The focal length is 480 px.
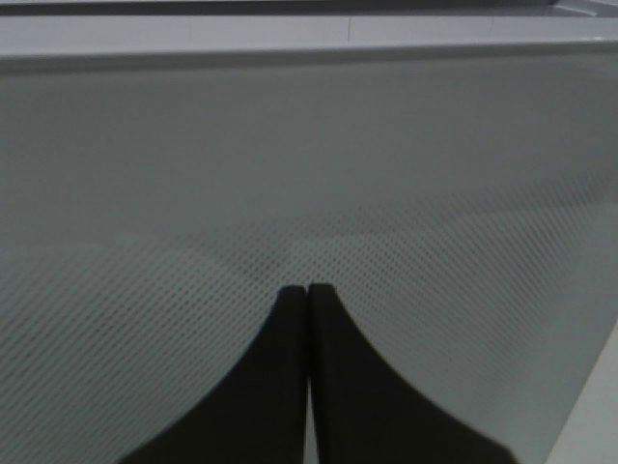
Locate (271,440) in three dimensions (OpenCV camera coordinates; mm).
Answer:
(-4, 29, 61)

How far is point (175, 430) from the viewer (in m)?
0.064

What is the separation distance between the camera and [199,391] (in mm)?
162

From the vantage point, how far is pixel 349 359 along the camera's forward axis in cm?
8.4

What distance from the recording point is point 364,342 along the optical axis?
0.295 ft

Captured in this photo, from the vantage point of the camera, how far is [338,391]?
2.91 inches

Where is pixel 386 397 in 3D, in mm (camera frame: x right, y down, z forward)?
(12, 28, 71)

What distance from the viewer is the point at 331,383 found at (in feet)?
0.251

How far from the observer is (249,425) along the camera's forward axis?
0.212 feet

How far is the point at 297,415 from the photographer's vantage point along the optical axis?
6.9 centimetres

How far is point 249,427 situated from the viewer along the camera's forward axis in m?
0.064

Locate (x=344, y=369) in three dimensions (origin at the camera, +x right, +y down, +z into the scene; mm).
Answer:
(6, 27, 80)
